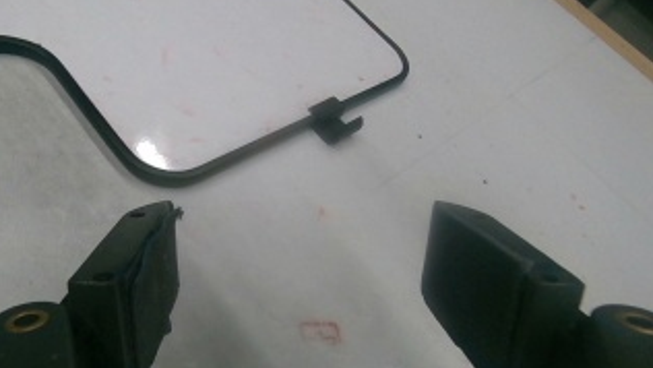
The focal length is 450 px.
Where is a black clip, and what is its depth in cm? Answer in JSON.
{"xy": [335, 118], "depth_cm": 19.0}
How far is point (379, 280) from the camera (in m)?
0.162
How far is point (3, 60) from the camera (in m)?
0.158
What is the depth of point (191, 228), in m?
0.148
